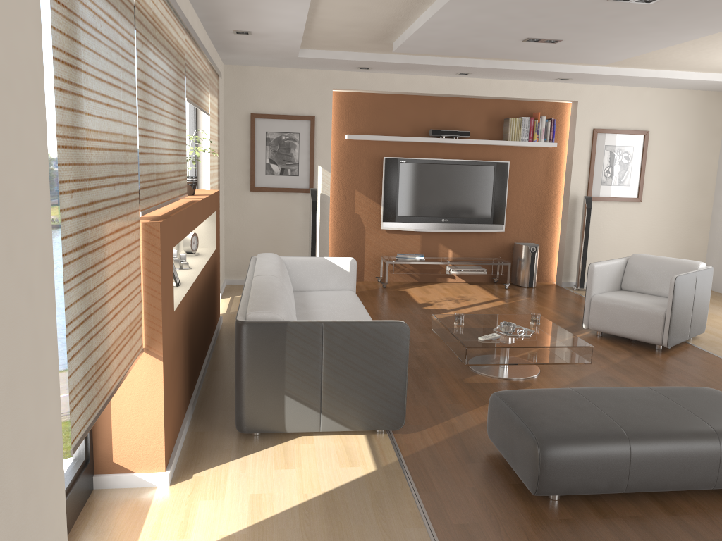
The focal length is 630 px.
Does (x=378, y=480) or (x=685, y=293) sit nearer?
(x=378, y=480)

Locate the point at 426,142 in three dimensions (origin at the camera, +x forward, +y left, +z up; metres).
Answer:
(7.71, -0.80, 1.58)

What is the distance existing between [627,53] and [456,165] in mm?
2570

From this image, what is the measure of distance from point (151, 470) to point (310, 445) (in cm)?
82

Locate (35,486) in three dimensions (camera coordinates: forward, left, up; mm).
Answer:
(1554, 809, -537)

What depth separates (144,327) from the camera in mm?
2720

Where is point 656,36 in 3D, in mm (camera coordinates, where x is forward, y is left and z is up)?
(4791, -2261, 1796)

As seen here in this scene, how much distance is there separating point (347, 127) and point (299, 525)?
570 cm

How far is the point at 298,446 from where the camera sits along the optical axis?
10.7 ft

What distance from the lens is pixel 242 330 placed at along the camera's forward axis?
320cm

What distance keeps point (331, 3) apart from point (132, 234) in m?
2.73

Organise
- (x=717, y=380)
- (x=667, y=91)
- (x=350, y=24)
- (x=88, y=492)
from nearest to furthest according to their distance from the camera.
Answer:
(x=88, y=492) < (x=717, y=380) < (x=350, y=24) < (x=667, y=91)

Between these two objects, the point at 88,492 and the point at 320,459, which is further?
the point at 320,459

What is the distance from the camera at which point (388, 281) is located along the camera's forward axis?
313 inches

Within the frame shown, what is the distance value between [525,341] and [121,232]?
2903 mm

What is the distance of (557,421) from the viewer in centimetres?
286

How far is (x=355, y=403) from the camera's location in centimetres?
334

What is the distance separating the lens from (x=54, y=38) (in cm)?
160

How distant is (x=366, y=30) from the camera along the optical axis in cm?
534

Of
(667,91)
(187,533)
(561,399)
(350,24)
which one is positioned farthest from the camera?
(667,91)

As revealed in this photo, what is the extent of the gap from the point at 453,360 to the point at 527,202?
12.6 ft

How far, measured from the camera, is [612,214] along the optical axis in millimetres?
7932

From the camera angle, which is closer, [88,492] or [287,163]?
[88,492]
